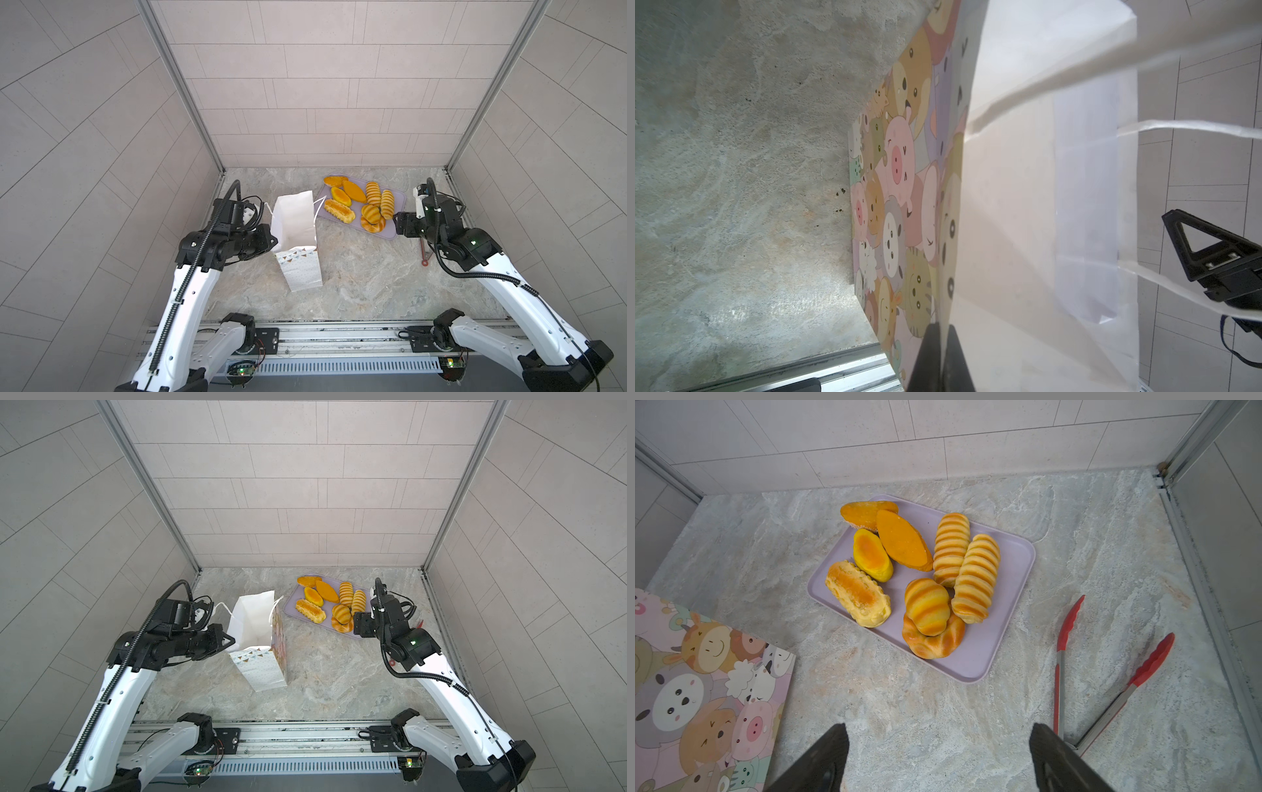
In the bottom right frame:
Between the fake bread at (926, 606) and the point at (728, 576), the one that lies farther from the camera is the point at (728, 576).
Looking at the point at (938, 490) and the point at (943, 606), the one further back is the point at (938, 490).
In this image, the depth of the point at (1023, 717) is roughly 312mm.
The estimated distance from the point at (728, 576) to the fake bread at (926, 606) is 491mm.
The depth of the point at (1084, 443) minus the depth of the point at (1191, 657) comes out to 128mm.
